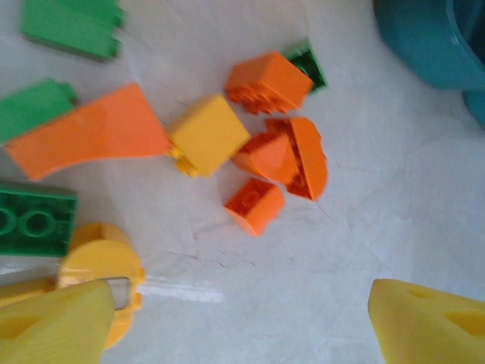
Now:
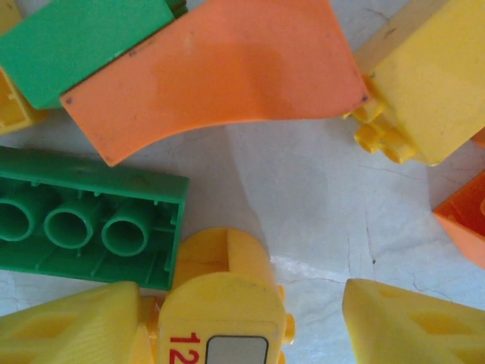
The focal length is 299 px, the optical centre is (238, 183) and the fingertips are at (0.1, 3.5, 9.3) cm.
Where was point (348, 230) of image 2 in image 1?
[178, 220]
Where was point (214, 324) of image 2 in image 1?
[95, 272]
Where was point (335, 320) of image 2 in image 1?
[176, 278]
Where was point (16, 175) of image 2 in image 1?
out of view
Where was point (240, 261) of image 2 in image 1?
[110, 235]
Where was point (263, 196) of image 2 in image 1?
[125, 202]
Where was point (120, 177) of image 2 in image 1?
[37, 188]
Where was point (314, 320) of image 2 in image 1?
[163, 280]
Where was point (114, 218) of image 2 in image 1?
[31, 212]
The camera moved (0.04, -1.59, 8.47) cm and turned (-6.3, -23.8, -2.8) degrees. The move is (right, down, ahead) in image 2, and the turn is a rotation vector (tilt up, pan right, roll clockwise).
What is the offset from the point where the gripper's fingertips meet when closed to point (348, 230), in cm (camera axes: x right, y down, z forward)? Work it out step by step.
In image 1: (178, 220)
Lens distortion: small
Corrected for the turn = (178, 220) rotated by (6.3, 23.8, 2.8) degrees = (303, 187)
Shift in x = 303 - 348 = -45 px
Pixels from centre = 303 - 238 = 65 px
Depth = (focal length · move right - pixels from centre · move ahead) / shift = (299 · 0.04 - 65 · 8.47) / (-45) = (11.96 - 550.55) / (-45) = -538.59 / (-45) = 12.0 cm
Right of the camera = (x - centre x) · depth / focal length = (348 - 238) · 12.0 / 299 = 4.4 cm
Down from the camera = (y - centre y) · depth / focal length = (230 - 183) · 12.0 / 299 = 1.9 cm
Offset = (right, down, depth) - fingertips = (4.4, 1.9, 12.0) - (0.1, 3.5, 9.3) = (4.3, -1.6, 2.7) cm
If I closed now, would that point be between the fingertips? no
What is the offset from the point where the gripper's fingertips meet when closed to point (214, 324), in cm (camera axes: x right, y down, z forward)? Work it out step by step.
In image 1: (95, 272)
Lens distortion: small
Corrected for the turn = (95, 272) rotated by (6.3, 23.8, 2.8) degrees = (228, 227)
Shift in y = 227 - 324 = -97 px
Pixels from centre = 227 - 183 = 44 px
Depth = (focal length · move down - pixels from centre · move ahead) / shift = (299 · (-1.59) - 44 · 8.47) / (-97) = (-475.41 - 372.68) / (-97) = -848.09 / (-97) = 8.7 cm
Right of the camera = (x - centre x) · depth / focal length = (214 - 238) · 8.7 / 299 = -0.7 cm
Down from the camera = (y - centre y) · depth / focal length = (324 - 183) · 8.7 / 299 = 4.1 cm
Offset = (right, down, depth) - fingertips = (-0.7, 4.1, 8.7) - (0.1, 3.5, 9.3) = (-0.8, 0.6, -0.6) cm
If I closed now, would that point be between the fingertips? yes
